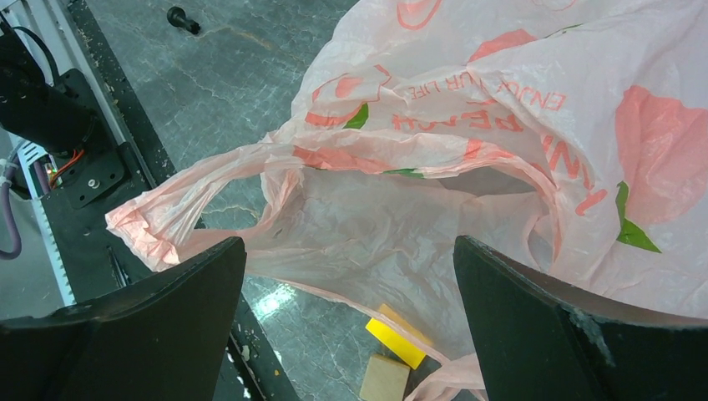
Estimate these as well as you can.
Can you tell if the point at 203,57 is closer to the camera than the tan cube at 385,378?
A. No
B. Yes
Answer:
A
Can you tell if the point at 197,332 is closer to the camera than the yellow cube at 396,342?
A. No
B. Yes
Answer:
B
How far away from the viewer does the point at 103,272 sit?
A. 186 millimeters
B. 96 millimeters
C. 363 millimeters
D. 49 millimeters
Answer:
C
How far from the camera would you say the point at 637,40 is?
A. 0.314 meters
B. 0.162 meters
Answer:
B
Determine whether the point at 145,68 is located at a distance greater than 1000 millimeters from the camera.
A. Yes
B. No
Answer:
B
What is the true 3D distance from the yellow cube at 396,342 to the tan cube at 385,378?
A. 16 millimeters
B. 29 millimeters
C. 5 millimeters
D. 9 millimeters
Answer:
B
